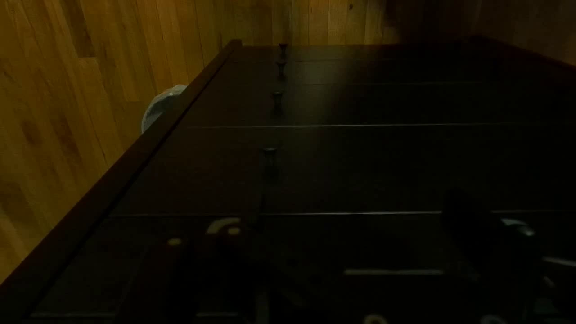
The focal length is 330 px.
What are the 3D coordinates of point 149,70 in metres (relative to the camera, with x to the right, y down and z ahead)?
(-0.531, -0.350, 1.244)

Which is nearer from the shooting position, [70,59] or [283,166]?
[283,166]

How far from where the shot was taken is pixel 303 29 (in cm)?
116.5

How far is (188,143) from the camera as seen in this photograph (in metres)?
0.447

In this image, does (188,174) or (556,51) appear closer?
(188,174)

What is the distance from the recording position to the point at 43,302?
0.229 meters

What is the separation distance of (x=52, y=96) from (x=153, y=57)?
1.499ft

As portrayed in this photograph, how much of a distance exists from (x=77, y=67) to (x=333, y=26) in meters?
0.964

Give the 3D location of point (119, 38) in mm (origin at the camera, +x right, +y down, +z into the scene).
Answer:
(-616, -451, 1188)

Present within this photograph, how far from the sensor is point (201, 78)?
28.79 inches

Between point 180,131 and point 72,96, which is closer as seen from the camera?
point 180,131

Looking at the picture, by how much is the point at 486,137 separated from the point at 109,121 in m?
1.359

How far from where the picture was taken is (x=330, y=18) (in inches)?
45.13

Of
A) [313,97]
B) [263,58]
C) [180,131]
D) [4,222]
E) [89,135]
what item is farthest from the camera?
[4,222]

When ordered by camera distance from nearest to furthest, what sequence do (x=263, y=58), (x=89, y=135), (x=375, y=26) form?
(x=263, y=58) < (x=375, y=26) < (x=89, y=135)

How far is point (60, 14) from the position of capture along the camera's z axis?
1156mm

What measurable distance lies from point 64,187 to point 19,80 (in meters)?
0.493

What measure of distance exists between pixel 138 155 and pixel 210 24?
896mm

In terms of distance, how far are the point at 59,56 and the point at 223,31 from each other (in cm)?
62.7

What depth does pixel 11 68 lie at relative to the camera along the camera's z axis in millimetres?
1250

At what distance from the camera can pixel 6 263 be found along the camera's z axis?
5.729ft

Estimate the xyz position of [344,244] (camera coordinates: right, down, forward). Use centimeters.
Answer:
(4.4, 6.7, 27.3)

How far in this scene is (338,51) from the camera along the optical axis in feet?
3.205
